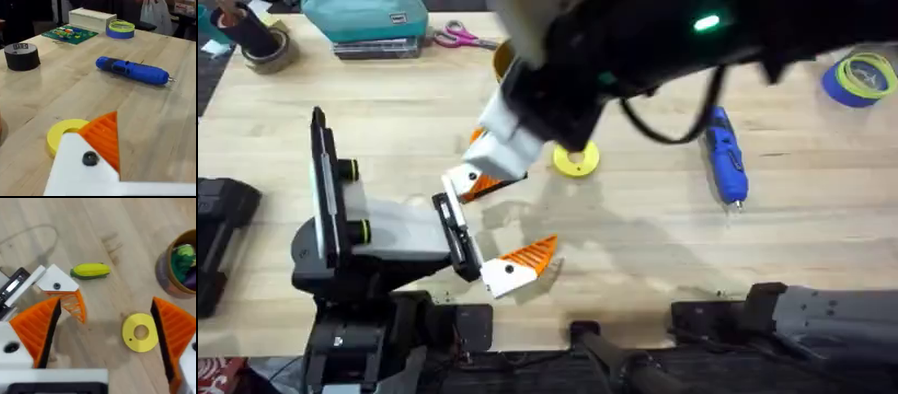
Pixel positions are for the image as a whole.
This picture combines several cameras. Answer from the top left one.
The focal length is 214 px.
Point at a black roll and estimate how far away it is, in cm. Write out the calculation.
Position in the image: (22, 56)
Opposite edges: (6, 59), (37, 53)
Span in pixels = √((37 − 6)² + (59 − 53)²) = 32 px
Physical span ≈ 8.2 cm
Distance = focal length × physical span / span in pixels = 214 × 8.2 / 32 = 54.8 cm
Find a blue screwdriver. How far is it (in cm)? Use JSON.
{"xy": [134, 70], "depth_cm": 56.4}
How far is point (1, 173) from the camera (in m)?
0.318
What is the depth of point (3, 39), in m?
2.073
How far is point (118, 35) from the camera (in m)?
0.845
